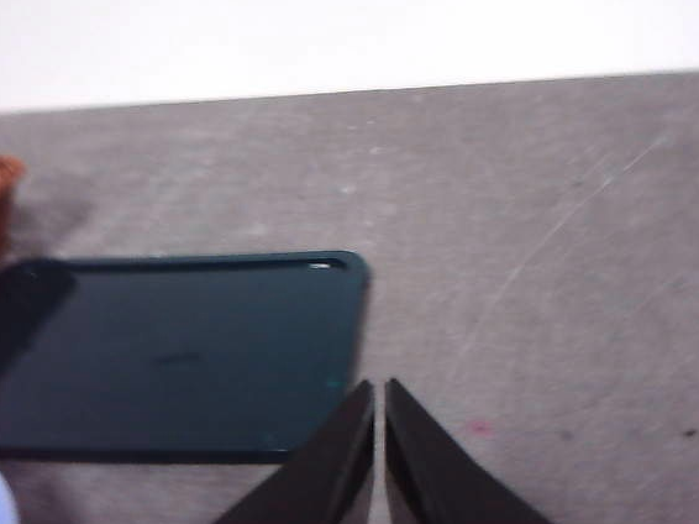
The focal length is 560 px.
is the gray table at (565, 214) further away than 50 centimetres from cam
nope
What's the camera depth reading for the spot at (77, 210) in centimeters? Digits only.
49.4
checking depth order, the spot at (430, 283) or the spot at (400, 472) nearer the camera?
spot at (400, 472)
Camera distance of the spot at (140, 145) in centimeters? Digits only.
61.5
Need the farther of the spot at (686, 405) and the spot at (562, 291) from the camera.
spot at (562, 291)
